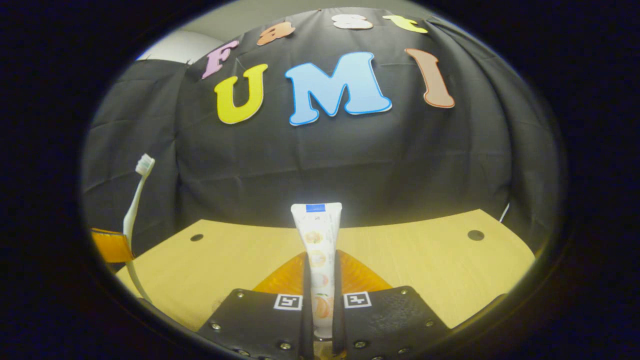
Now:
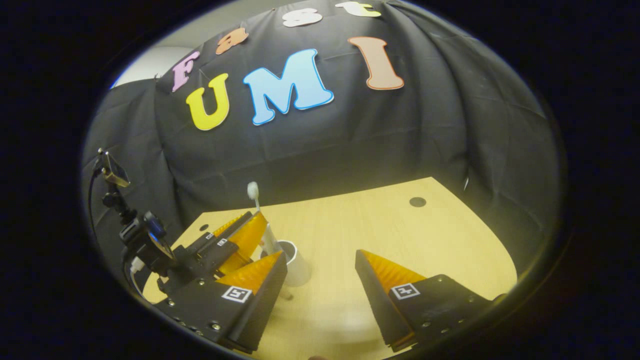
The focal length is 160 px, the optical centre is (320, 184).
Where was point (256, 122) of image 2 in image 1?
[294, 121]
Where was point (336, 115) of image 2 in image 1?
[392, 127]
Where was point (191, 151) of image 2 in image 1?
[208, 145]
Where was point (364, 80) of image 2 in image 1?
[421, 94]
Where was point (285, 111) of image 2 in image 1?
[332, 113]
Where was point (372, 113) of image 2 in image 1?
[429, 130]
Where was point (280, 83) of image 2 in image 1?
[330, 82]
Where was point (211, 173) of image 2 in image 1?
[225, 174]
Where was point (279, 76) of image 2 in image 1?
[329, 74]
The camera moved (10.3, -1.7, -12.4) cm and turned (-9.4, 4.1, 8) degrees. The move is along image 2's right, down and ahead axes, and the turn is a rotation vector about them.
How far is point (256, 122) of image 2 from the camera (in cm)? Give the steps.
Match in image 1: (294, 121)
Lens distortion: too large to triangulate
Depth by eye: about 59.5 cm
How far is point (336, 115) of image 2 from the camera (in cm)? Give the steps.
Match in image 1: (392, 127)
Lens distortion: too large to triangulate
Depth by eye: about 53.9 cm
